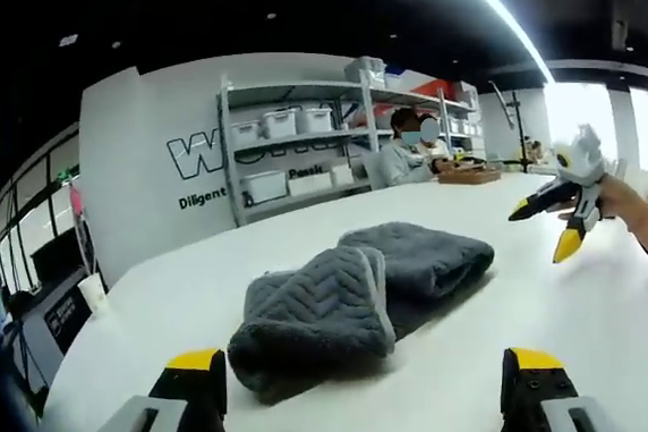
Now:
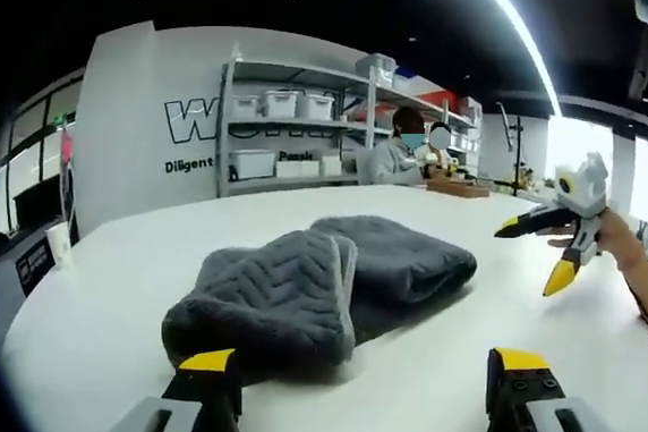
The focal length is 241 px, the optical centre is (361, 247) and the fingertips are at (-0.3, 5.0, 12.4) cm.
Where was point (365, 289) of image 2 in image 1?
[396, 292]
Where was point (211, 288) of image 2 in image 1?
[264, 312]
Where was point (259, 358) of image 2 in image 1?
[315, 365]
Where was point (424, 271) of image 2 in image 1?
[445, 267]
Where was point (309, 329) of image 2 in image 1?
[356, 333]
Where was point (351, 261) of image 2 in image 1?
[381, 268]
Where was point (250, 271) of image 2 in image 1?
[296, 292]
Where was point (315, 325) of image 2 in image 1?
[360, 328]
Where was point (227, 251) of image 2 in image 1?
[266, 277]
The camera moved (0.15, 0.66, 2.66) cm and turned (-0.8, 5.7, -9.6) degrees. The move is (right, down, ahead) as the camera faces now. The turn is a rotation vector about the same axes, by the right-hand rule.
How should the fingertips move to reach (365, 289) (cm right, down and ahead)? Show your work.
Match in image 1: (396, 292)
Lens distortion: small
Corrected for the turn = (396, 292) rotated by (0.8, -5.7, 9.6) degrees = (364, 291)
Shift in y = 291 − 289 = 2 px, too small to triangulate
Estimated depth ≈ 21.0 cm
Right of the camera = (x − centre x) × depth ÷ focal length = (365 − 361) × 21.0 ÷ 241 = 0.3 cm
Down from the camera = (y − centre y) × depth ÷ focal length = (289 − 247) × 21.0 ÷ 241 = 3.7 cm
Offset = (right, down, depth) − fingertips = (0.3, 3.7, 21.0) − (-0.3, 5.0, 12.4) = (0.6, -1.3, 8.6) cm
If I closed now, would that point be between the fingertips? no
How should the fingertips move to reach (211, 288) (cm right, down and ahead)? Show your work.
Match in image 1: (264, 312)
Lens distortion: too large to triangulate
Estimated depth ≈ 14.4 cm
Right of the camera ≈ -10.6 cm
Down from the camera ≈ 2.9 cm
Offset = (right, down, depth) − fingertips = (-10.6, 2.9, 14.4) − (-0.3, 5.0, 12.4) = (-10.3, -2.1, 2.0) cm
If I closed now, would that point be between the fingertips? no
